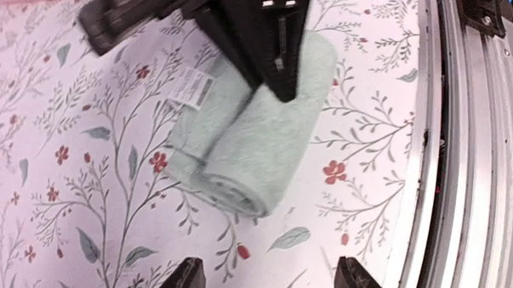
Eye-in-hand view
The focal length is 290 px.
Q: Shift needed to aim at the towel at pixel column 241, row 146, excluding any forward motion? Tell me briefly.
A: Shift 17 mm to the left and 6 mm up.
Q: Work out how far left or right the small white label at pixel column 193, row 84 is from the claw. Tell me briefly.
A: 64 mm to the left or so.
Q: Along the line the hand is pointing, how far ahead of the fingertips does the towel at pixel column 241, row 146 lie? Tell me briefly.
A: 80 mm from the fingertips.
Q: Which direction, up or down in its own view, must the hand go to point right at the small white label at pixel column 193, row 84? Tell me briefly.
A: The answer is up.
Q: How much more forward travel do the fingers need to be level with the small white label at pixel column 193, row 84? Tell me briefly.
A: Looks like 163 mm.
